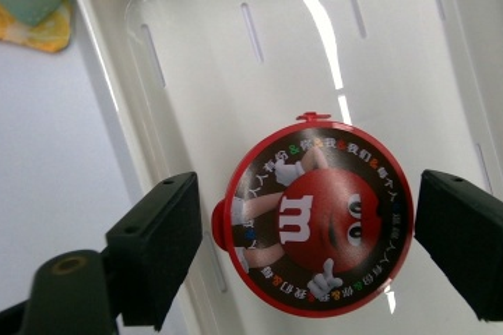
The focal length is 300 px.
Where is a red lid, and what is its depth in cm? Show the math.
Position in the image: (313, 215)
Edge pixels: (242, 276), (396, 160)
Apparent size = √((396 − 242)² + (276 − 160)²) = 193 px
Real size ≈ 6.3 cm
Distance = focal length × real size ÷ apparent size = 300 × 6.3 ÷ 193 = 9.8 cm
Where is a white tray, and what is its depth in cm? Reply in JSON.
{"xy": [218, 66], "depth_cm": 16.6}
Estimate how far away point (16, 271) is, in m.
0.152
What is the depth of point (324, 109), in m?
0.176
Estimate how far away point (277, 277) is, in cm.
9.4
